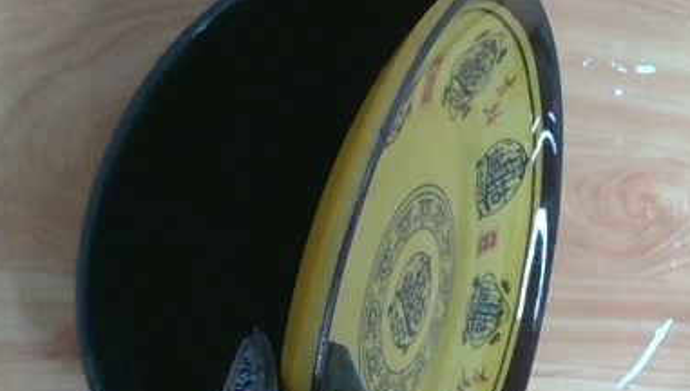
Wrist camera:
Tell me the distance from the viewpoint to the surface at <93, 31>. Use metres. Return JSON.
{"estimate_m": 0.182}
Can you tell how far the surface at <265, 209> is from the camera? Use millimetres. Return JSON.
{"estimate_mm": 191}
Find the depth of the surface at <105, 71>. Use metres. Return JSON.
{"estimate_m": 0.185}
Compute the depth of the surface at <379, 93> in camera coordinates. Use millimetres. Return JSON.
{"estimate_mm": 131}
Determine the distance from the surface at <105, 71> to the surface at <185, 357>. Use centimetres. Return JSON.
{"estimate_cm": 7.0}
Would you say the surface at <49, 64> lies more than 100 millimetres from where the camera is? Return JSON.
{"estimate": true}
